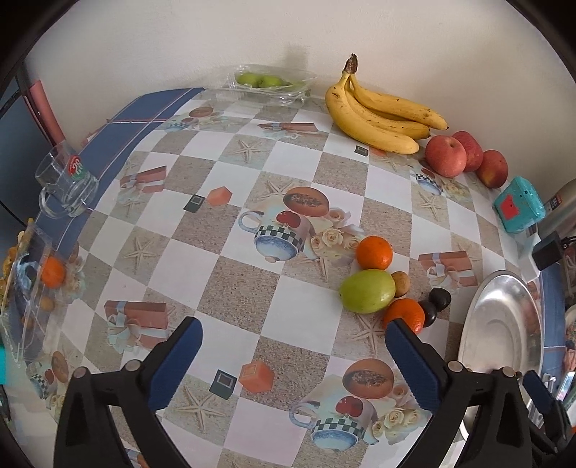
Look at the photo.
1. Checking: how far is point 350,103 from my camera right now? [millimetres] A rough figure will do.
286mm
2. If I drew a straight line from point 460,141 to point 280,286, how long would it be? [millimetres] A rough figure will do.
395mm
3. Next, the distance between point 446,145 and point 435,283. [millimetres] A rough figure will do.
214mm
4. Work out how far point 320,369 is from the camera's viewpoint. [millimetres] A rough figure will do.
176mm
5. Give the 3D distance separating point 328,302 and point 350,103. [millimetres] A rough figure will do.
303mm
6. Which sits further from the lens, point 446,145 or point 435,283?
Point 446,145
7. What's the range from the camera to point 280,286? [millimetres] A rough figure will do.
207mm
8. Compared with point 328,302, is point 460,141 farther from the camera?
Yes
